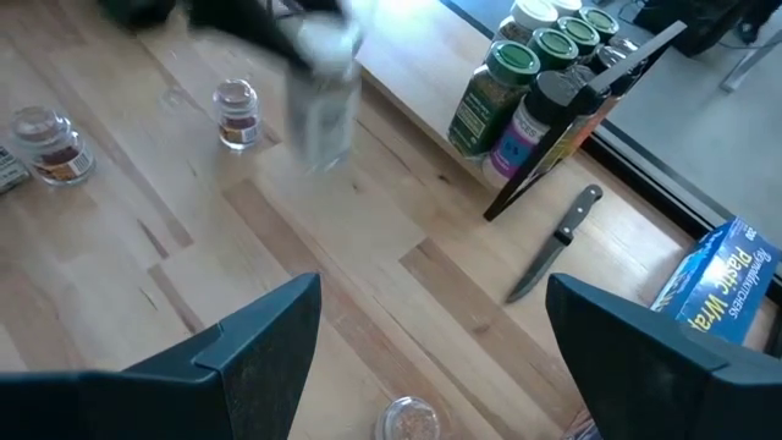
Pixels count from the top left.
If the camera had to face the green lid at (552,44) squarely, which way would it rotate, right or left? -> right
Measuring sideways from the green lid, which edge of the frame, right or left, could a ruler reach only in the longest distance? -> left
